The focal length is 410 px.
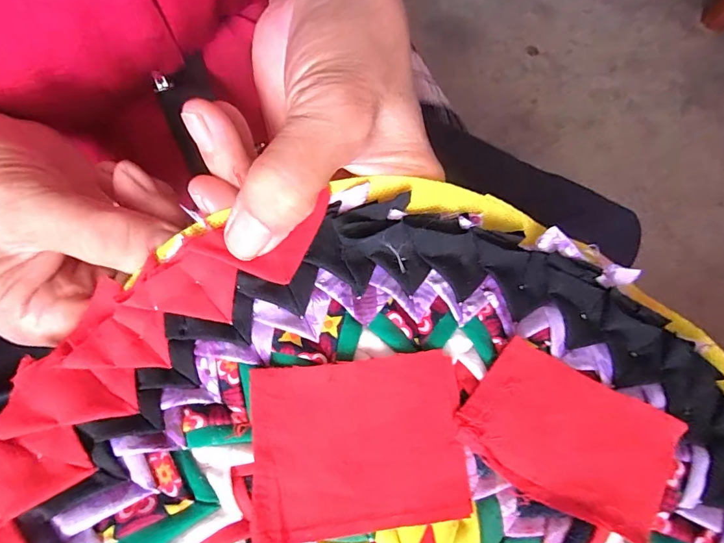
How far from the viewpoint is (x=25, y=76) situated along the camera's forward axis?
0.554 feet

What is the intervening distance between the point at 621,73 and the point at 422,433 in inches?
66.39

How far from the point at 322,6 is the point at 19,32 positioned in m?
0.120

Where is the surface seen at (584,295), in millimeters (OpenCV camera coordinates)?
(86, 10, 165)

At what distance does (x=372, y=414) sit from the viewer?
0.139m

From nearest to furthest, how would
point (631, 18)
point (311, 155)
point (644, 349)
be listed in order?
point (311, 155) < point (644, 349) < point (631, 18)

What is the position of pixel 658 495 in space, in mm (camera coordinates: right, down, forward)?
(98, 75, 137)

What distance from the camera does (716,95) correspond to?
4.854 feet

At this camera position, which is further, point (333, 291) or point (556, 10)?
point (556, 10)

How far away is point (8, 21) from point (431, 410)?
0.699 ft

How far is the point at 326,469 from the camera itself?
0.430ft

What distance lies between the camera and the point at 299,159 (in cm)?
12.9

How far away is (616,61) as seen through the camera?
4.830 feet

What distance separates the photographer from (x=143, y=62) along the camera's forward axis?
7.85 inches

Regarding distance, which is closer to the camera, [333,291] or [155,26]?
[333,291]

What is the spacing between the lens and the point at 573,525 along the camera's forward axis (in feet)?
0.438

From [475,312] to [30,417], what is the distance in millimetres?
161

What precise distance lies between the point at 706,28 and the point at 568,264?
1.892 m

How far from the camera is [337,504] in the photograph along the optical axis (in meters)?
0.127

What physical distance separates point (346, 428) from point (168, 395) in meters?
0.063

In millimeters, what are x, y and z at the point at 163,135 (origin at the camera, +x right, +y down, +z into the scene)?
(-118, -79, 245)

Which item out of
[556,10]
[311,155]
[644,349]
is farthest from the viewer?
[556,10]

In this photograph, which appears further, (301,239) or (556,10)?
(556,10)
